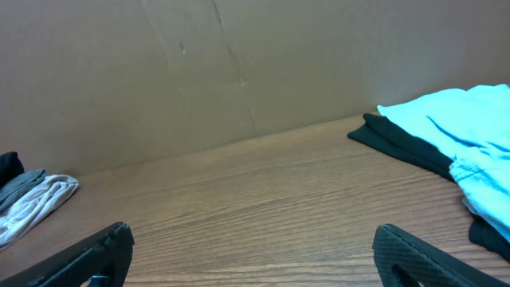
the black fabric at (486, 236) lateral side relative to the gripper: Right
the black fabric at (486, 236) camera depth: 25 cm
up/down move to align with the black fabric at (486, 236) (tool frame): 12 cm down
